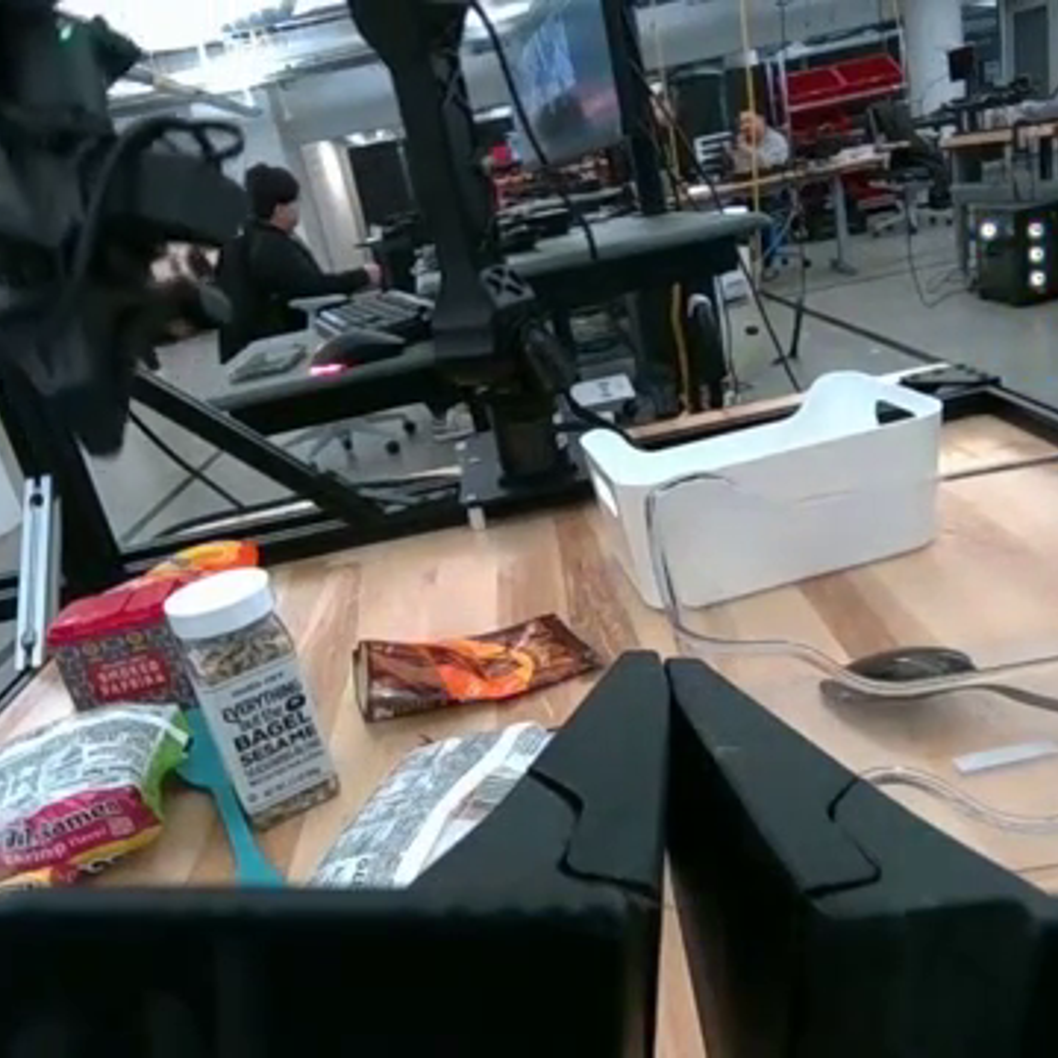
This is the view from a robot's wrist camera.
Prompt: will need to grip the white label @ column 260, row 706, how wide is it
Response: 1.6 in

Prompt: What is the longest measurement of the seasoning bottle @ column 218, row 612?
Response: 4.6 in

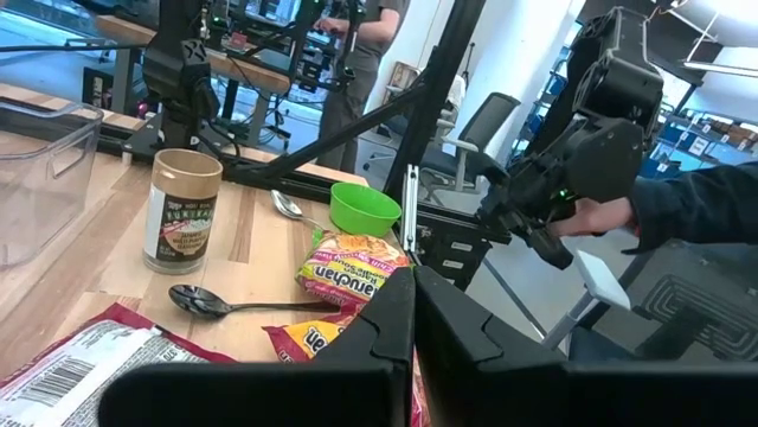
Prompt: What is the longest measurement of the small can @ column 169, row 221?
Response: 4.8 in

